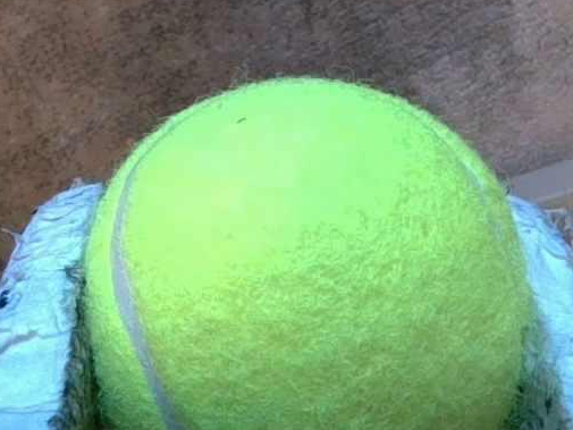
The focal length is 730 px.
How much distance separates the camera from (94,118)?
0.514 m

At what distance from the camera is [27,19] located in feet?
1.619

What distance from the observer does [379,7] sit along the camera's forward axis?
506mm

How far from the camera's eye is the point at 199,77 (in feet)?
1.676

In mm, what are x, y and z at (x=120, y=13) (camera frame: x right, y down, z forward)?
(-113, -136, 496)

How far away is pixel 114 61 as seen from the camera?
504mm

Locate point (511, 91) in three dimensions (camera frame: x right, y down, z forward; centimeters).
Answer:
(15.5, -8.5, 52.6)

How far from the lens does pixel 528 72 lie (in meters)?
0.524

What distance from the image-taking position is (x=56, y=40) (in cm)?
49.8

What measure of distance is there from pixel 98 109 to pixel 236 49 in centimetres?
10.6

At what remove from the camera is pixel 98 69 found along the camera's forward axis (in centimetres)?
50.5

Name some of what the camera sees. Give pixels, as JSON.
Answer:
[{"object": "tennis ball", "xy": [304, 308]}]
